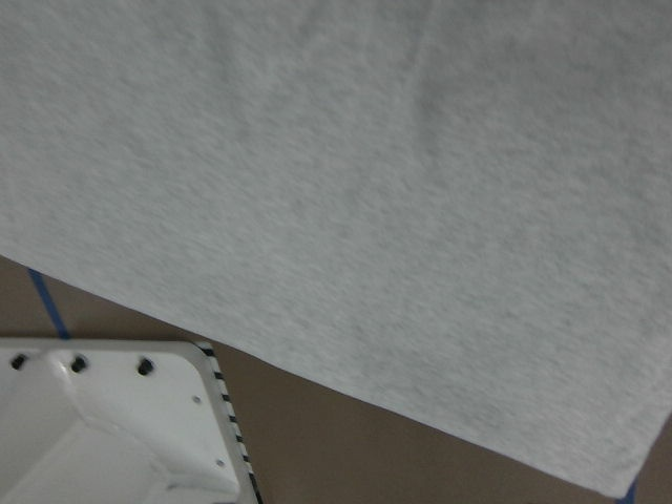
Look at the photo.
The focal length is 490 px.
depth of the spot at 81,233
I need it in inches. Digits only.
12.8

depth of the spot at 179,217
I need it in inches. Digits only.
11.8

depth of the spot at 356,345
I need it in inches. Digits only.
11.7

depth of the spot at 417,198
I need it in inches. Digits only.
10.0

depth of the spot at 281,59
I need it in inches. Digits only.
9.5

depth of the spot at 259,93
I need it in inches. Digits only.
10.0

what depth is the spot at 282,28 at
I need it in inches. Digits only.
9.3

